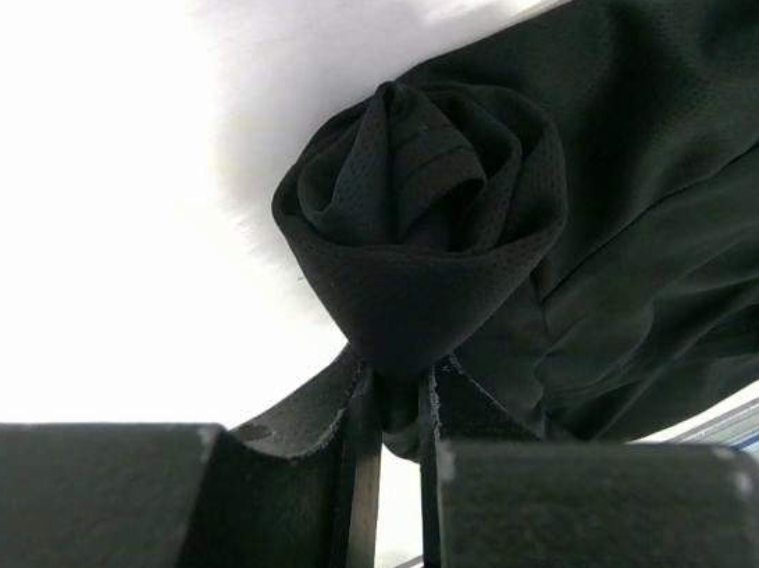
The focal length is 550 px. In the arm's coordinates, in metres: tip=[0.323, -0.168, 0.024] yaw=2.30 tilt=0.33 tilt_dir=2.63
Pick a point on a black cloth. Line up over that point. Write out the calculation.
Black cloth: pixel (610, 202)
Spot straight below the gripper: (390, 291)
Gap right in the picture ≈ 0.055 m
Gap up in the picture ≈ 0.033 m
Picture right, in the arm's axes = (cos(yaw), sin(yaw)) = (cos(2.30), sin(2.30)) = (-0.666, 0.746)
Picture up, in the arm's axes = (-sin(yaw), cos(yaw)) = (-0.746, -0.666)
Move = gap right · picture right + gap up · picture up = 0.055 · (-0.666, 0.746) + 0.033 · (-0.746, -0.666) = (-0.061, 0.019) m
Target = tip + move = (0.323, -0.168) + (-0.061, 0.019) = (0.262, -0.149) m
Length of the move = √((-0.061)² + 0.019²) = 0.064 m
Lined up to begin with (within 0.02 m)? 0.064 ≥ 0.02, so no
